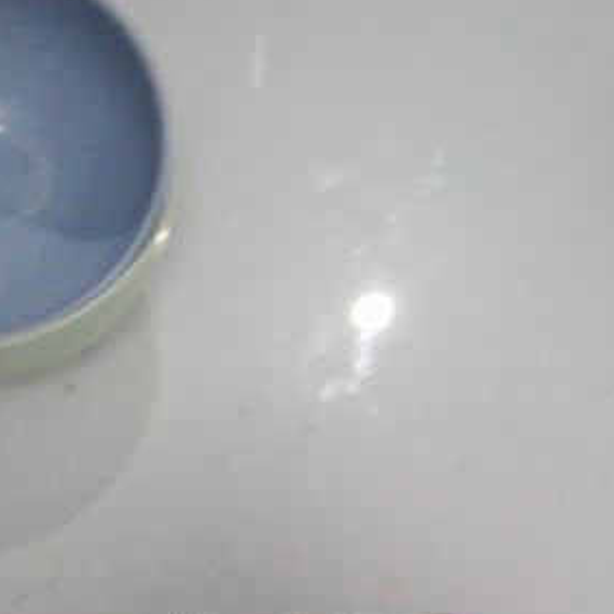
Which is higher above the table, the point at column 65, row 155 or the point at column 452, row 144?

The point at column 65, row 155 is higher.

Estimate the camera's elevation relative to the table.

It's 358 mm up.

